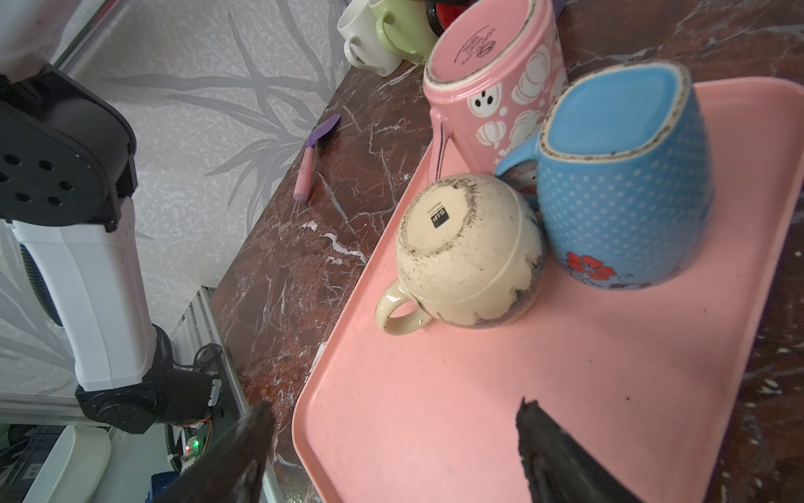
Query: To push the blue mug at [618, 151] away from the green mug at [406, 35], should I put my hand on the left or right side of the blue mug at [618, 151], as seen from the camera?
Result: left
Query: If you cropped rows off the top of the photo one at a time, which of the green mug at [406, 35] or the blue mug at [618, 151] would disappear first?
Result: the green mug
Query: Would moving the gripper leftward in the image take it from the blue mug at [618, 151] toward the green mug at [406, 35]?
Result: yes
Query: Would the blue mug at [618, 151] need a longer hook than the green mug at [406, 35] to pull it in to the camera?
Result: no
